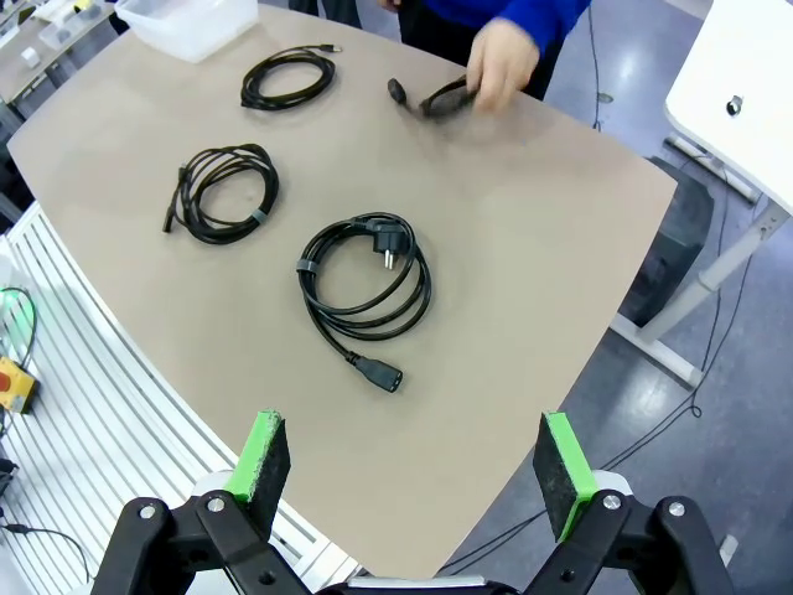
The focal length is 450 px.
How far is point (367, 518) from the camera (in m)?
0.39
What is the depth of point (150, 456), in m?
0.57
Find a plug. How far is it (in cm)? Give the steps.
Position in the image: (378, 372)
Edges: (349, 358), (399, 383)
Apparent size = √((399 − 349)² + (383 − 358)²) = 56 px
Actual size ≈ 5.6 cm
Distance = focal length × actual size / apparent size = 450 × 5.6 / 56 = 45.0 cm
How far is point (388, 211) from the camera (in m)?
0.52
